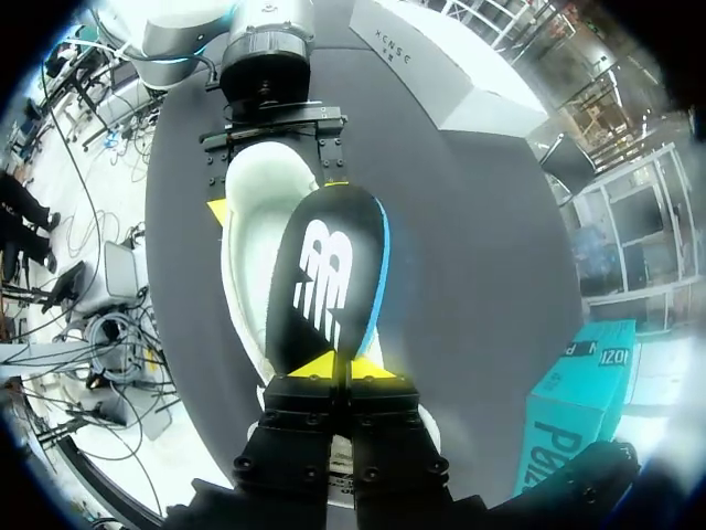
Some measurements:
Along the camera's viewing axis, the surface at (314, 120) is 6.8 inches out.
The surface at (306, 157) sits 9.2 inches from the camera.
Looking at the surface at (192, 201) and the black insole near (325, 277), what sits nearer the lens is the black insole near (325, 277).
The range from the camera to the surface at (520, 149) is 13.0 inches.
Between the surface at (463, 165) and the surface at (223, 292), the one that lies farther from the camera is the surface at (463, 165).
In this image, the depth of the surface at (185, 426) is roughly 26.1 inches.
